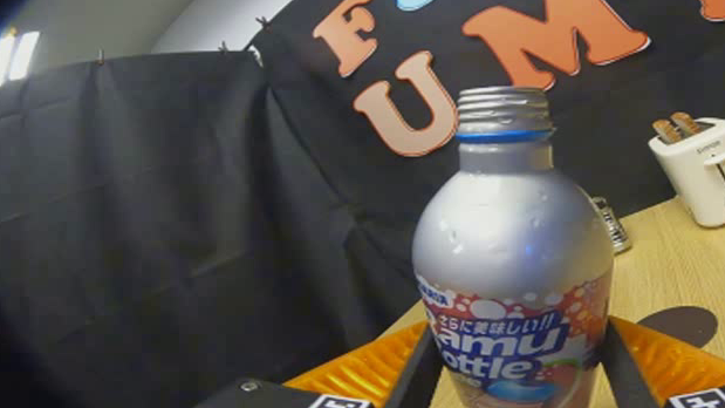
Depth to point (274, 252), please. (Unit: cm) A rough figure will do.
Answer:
~122 centimeters.
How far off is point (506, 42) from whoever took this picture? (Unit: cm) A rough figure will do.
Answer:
~82 centimeters.
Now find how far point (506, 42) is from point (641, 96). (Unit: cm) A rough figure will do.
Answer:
~36 centimeters.
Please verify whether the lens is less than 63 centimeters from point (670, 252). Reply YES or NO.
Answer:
YES.
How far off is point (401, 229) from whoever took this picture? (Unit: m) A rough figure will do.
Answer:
~1.33 meters.
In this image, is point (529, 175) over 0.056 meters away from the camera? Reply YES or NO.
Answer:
YES.
